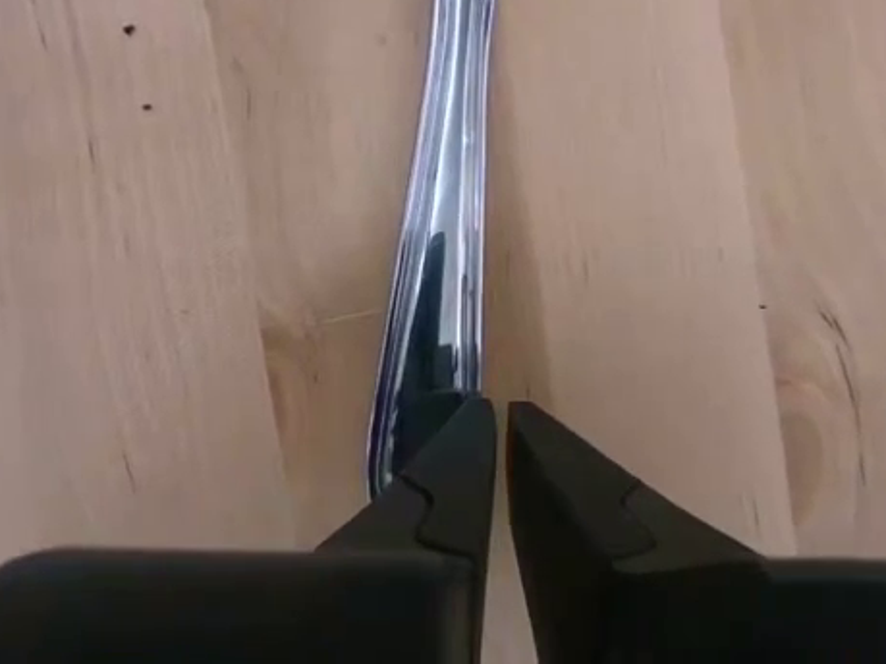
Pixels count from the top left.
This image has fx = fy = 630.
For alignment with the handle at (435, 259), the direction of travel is left.
